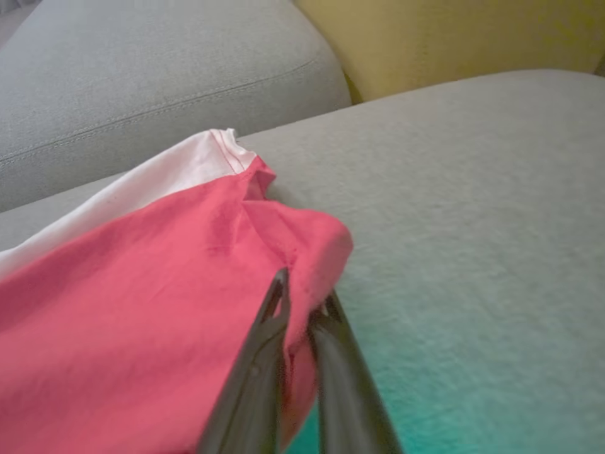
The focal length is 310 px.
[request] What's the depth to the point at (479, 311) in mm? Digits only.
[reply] 120
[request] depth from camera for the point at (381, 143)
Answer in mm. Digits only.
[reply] 204
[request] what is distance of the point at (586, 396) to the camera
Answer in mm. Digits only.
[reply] 98
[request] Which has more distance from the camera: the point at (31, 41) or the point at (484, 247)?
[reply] point at (31, 41)
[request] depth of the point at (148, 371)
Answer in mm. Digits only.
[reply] 110
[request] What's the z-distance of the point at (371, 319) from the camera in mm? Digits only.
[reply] 122
